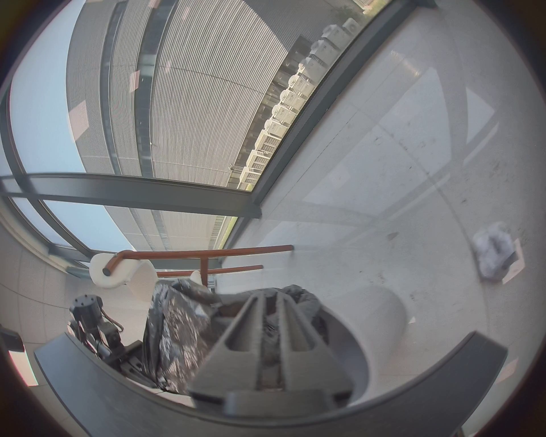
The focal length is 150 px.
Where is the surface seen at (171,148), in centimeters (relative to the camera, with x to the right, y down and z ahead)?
(-52.2, -36.3, 62.9)

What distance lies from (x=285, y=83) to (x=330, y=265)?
72.7cm

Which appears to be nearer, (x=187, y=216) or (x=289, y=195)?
(x=289, y=195)

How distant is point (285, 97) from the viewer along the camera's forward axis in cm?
52.2

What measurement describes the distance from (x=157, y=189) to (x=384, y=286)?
3.645 ft

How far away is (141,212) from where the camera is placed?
0.929 m

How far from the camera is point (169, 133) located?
0.558 m

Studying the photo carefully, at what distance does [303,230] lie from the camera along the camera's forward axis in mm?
614

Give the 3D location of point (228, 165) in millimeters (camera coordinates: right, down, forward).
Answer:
(-250, -308, 802)

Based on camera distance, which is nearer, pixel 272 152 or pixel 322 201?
pixel 322 201

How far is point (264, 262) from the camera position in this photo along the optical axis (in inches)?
35.45

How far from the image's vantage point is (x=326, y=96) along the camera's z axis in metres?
0.447

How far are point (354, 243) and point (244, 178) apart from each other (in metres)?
0.737

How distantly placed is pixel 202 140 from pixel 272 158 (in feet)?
1.246

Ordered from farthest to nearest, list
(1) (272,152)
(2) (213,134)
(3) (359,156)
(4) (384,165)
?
(1) (272,152) > (2) (213,134) > (3) (359,156) > (4) (384,165)

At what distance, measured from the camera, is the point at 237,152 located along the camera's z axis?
743 millimetres

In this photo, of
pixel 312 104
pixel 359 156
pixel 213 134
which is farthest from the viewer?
pixel 213 134

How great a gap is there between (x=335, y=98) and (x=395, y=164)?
369 millimetres

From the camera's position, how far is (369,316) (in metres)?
0.325

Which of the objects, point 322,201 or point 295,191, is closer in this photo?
point 322,201

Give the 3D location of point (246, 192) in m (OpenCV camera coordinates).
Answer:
(-0.179, -0.187, 1.007)

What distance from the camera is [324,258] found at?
50.0 centimetres

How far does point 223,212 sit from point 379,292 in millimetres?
859
